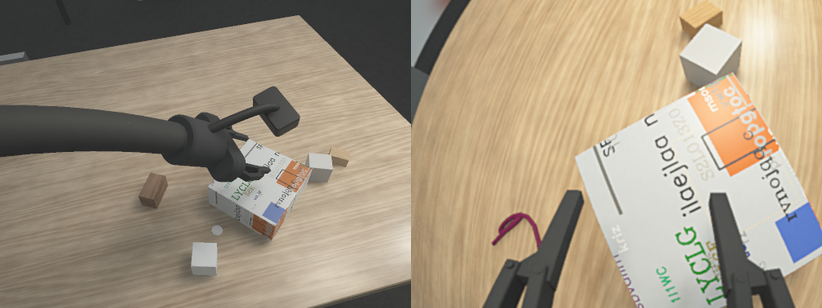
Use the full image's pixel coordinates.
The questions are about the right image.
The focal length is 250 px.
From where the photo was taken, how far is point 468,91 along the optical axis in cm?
43.3

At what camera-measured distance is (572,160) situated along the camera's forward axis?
11.52 inches

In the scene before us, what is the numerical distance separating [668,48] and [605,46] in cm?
8.9

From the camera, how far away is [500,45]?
1.393ft

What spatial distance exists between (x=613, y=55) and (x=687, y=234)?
239 millimetres

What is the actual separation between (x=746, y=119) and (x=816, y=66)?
5.91 inches

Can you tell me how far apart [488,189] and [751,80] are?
0.386m

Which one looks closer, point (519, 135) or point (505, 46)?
point (519, 135)

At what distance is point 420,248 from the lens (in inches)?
16.72

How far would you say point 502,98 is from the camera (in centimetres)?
37.6

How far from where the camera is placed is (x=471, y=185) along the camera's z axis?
14.41 inches

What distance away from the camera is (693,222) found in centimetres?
16.5

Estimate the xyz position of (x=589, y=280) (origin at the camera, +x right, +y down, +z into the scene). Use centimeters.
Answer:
(-3.6, 14.1, 25.3)

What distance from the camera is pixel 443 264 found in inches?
14.73

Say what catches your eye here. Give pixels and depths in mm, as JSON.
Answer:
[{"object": "block", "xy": [710, 56], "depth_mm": 203}, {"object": "box", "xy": [670, 194], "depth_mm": 176}]

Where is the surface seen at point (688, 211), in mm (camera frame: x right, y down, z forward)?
(51, 41, 168)
